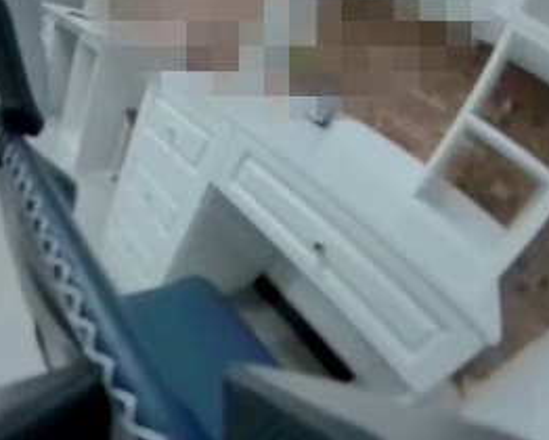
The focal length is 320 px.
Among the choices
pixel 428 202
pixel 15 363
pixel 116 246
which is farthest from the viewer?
pixel 116 246

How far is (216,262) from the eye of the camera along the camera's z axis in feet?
3.440

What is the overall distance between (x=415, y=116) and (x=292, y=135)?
53.7 cm

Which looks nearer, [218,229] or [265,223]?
[265,223]

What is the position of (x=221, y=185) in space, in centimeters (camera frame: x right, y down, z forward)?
(-11.9, -8.0, 71.1)

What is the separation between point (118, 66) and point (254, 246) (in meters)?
1.031

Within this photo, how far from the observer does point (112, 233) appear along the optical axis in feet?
3.446

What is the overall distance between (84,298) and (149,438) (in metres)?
0.050

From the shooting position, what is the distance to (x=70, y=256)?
9.5 cm

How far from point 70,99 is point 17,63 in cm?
176.5

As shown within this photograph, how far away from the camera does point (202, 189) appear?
75.1 centimetres

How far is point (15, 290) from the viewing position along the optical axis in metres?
0.732

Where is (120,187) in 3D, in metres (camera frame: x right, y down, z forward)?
(-0.521, -0.114, 0.979)

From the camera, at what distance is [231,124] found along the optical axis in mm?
680

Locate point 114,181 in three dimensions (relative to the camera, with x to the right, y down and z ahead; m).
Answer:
(-0.848, -0.214, 1.517)

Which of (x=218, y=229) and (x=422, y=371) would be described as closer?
(x=422, y=371)

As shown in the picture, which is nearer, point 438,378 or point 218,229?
point 438,378

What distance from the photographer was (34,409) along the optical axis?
0.177ft

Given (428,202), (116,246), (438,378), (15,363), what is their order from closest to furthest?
(438,378) → (15,363) → (428,202) → (116,246)

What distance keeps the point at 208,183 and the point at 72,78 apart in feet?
4.337

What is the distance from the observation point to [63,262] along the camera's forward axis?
9.3 centimetres

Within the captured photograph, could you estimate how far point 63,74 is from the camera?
1.593m

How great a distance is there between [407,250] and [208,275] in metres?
0.717
